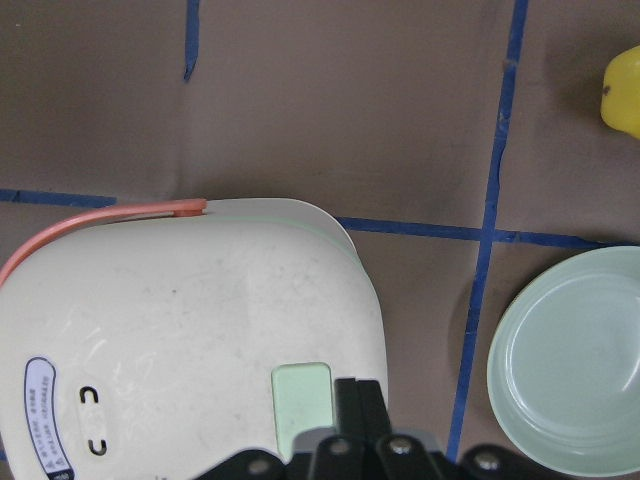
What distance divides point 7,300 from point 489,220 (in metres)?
0.324

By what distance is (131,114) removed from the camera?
360 mm

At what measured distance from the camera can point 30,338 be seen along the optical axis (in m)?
0.197

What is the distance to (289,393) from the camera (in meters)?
0.201

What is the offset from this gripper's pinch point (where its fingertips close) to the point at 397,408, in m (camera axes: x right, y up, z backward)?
(0.052, -0.090, -0.245)

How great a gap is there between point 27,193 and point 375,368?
12.77 inches

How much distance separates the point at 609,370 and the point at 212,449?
0.344m

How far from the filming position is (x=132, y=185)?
14.57 inches

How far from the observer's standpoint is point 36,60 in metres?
0.353

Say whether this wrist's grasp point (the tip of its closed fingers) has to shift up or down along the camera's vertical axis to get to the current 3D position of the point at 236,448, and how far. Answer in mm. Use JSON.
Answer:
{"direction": "down", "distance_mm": 34}

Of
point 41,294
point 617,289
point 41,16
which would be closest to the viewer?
point 41,294

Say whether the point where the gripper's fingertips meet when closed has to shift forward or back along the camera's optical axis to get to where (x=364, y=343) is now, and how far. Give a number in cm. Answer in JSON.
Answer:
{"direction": "forward", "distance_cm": 4.4}

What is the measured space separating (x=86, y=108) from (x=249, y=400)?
279mm

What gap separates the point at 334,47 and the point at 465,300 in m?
0.228

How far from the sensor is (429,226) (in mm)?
375

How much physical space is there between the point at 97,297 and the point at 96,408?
0.051 m

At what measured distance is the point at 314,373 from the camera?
0.657 ft

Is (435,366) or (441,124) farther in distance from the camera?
(435,366)

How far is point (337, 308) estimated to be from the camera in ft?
0.654

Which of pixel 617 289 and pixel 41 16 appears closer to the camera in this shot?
pixel 41 16

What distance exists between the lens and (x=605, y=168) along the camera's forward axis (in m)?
0.364

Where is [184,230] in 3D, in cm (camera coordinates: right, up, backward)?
(-6.2, 0.3, -20.3)

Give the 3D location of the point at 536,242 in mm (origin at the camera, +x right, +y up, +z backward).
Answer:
(171, -5, -376)

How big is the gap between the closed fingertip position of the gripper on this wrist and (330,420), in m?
0.051

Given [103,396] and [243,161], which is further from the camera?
[243,161]

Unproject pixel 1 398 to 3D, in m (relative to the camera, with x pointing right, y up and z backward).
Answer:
(-0.142, -0.071, -0.201)

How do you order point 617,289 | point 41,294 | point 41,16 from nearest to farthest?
point 41,294, point 41,16, point 617,289
